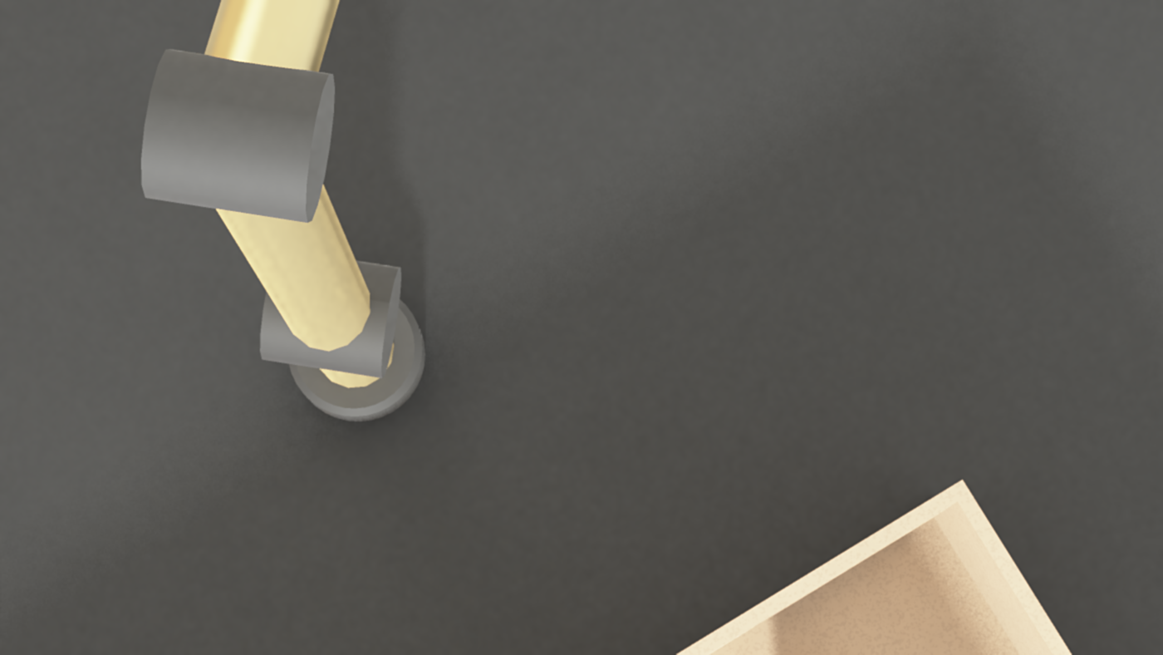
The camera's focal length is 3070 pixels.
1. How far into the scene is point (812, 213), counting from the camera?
I'd estimate 1.74m.
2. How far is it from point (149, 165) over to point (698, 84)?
roughly 0.67m
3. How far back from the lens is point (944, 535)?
About 1.72m from the camera.
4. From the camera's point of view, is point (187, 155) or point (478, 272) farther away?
Point (478, 272), by depth.
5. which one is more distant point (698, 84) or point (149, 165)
It would be point (698, 84).
